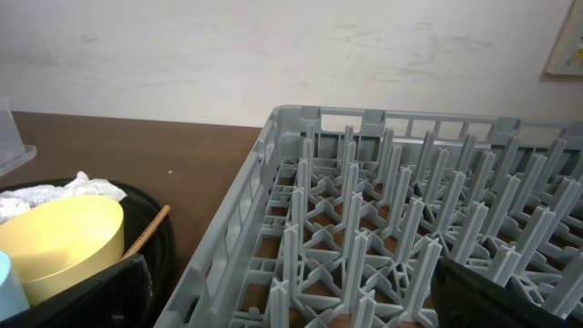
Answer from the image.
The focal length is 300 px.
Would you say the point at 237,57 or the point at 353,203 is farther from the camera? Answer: The point at 237,57.
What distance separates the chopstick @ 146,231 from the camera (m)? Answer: 0.323 m.
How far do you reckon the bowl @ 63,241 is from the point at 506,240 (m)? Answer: 0.502 m.
